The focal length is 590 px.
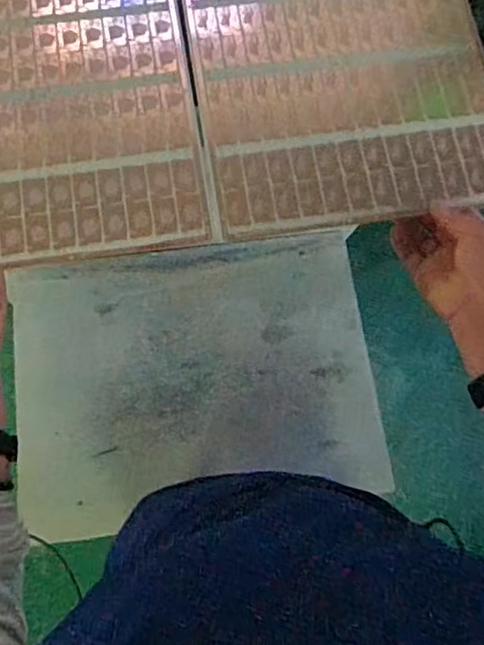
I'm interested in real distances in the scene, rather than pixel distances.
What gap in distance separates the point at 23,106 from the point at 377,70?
36.1 centimetres

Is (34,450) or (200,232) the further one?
(34,450)

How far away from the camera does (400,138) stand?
572 mm

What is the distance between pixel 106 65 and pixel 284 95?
0.183 metres

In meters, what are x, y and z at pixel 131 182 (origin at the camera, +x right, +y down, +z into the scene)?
(-0.106, -0.134, 0.543)

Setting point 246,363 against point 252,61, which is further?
point 246,363

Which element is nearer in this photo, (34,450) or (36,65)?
(36,65)

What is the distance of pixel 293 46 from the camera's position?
0.580 m

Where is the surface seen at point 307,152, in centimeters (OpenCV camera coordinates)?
(6.4, -16.7, 56.2)

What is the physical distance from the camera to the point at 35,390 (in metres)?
0.967

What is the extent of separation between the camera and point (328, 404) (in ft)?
3.339

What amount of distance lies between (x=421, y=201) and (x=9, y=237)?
39.2 centimetres

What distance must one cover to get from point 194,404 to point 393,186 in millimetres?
557

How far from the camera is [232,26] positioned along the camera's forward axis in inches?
22.74

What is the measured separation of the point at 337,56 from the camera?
1.915 feet

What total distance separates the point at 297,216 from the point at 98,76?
244mm

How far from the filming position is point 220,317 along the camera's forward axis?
40.51 inches

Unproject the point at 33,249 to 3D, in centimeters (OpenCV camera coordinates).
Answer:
(-19.3, -6.7, 52.6)

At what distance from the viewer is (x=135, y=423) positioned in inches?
38.64

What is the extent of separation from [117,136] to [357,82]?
251 mm

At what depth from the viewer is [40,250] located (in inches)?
20.77
